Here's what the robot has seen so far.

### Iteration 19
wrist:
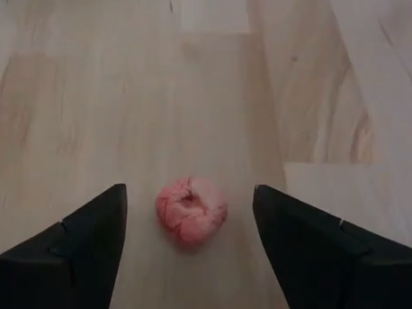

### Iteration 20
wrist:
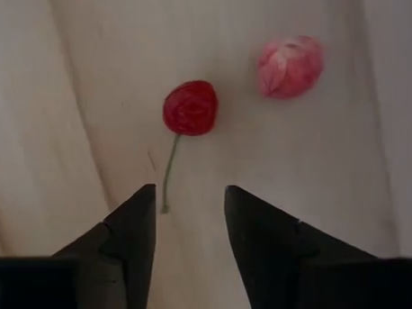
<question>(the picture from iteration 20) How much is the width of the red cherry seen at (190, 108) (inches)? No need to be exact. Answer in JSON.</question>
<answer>{"value_in": 1}</answer>
